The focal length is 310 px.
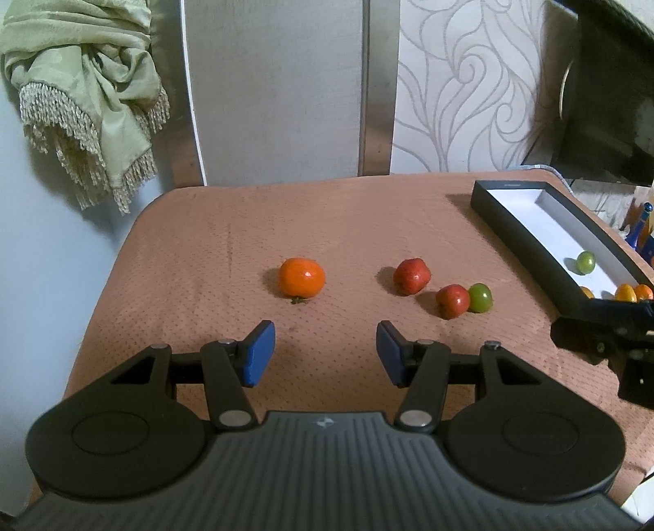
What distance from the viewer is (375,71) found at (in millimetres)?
421

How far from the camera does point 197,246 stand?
344 millimetres

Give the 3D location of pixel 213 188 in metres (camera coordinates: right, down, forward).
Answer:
(-0.186, -0.114, 0.470)

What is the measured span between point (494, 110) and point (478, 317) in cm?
54.5

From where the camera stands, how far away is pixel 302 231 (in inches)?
14.43

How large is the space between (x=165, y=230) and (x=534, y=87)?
82.2cm

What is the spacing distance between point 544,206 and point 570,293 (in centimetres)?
25.8

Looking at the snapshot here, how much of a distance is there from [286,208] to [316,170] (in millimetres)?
153

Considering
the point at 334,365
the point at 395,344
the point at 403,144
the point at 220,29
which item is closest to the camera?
the point at 395,344

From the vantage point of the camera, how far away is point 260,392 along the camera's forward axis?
0.204m

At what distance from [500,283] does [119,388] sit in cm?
33.4

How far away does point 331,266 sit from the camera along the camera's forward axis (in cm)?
31.6

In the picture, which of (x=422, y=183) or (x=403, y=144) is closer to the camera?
(x=422, y=183)

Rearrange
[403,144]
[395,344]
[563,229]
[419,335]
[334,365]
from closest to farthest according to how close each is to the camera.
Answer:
[395,344] → [334,365] → [419,335] → [563,229] → [403,144]

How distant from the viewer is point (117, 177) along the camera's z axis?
338 mm

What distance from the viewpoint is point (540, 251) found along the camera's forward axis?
281 millimetres

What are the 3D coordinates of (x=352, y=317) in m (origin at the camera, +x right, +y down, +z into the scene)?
(0.022, 0.052, 0.261)

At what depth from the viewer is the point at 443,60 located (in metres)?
0.474

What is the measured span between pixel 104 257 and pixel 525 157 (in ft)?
3.342

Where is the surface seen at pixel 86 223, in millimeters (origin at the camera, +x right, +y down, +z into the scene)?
(-452, -64, 442)

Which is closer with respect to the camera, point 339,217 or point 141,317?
point 141,317

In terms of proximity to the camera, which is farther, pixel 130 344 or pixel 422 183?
pixel 422 183

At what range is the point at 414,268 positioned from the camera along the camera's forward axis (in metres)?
0.271
